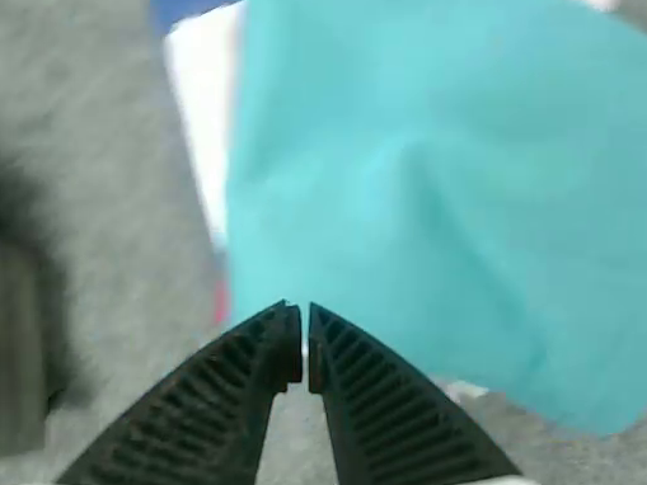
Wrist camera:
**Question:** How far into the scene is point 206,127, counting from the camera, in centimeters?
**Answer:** 22.7 cm

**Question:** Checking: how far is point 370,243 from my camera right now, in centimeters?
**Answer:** 18.6 cm

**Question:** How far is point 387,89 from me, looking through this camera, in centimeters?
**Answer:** 19.7 cm

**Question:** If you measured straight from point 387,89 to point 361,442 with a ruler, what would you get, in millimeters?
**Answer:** 135 mm

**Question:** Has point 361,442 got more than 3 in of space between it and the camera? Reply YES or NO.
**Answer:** YES

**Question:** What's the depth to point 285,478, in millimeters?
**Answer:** 282 mm

